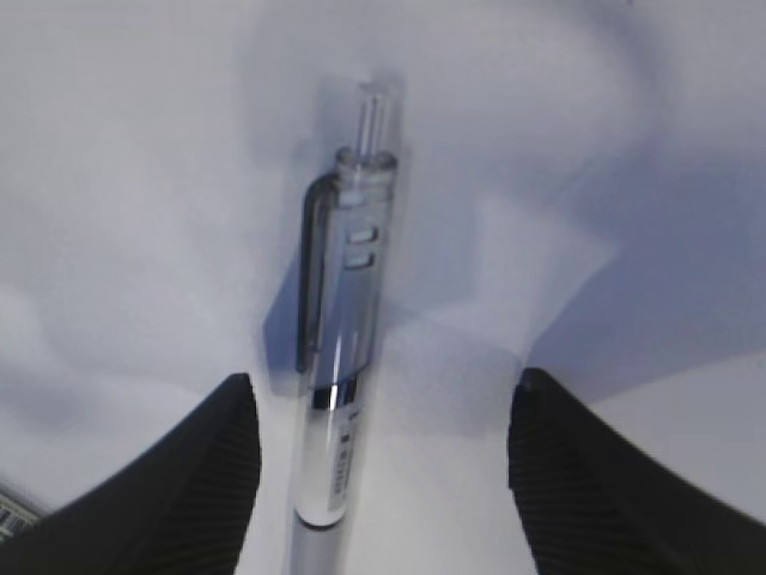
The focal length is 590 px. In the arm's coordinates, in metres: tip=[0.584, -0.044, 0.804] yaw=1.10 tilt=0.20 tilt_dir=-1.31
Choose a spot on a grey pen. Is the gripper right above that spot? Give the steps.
Grey pen: pixel (347, 206)
Where the gripper would land: (382, 374)
Offset right in the picture ≈ -0.006 m
Offset up in the picture ≈ 0.041 m
Picture right, in the arm's axes = (cos(yaw), sin(yaw)) = (cos(1.10), sin(1.10)) = (0.454, 0.891)
Picture up, in the arm's axes = (-sin(yaw), cos(yaw)) = (-0.891, 0.454)
Move = offset right × picture right + offset up × picture up = -0.006 × (0.454, 0.891) + 0.041 × (-0.891, 0.454) = (-0.039, 0.013) m
New position = tip + move = (0.584, -0.044) + (-0.039, 0.013) = (0.545, -0.031) m
Length of the move = √((-0.039)² + 0.013²) = 0.041 m
Lined up (within 0.02 m)? 0.041 ≥ 0.02, so no
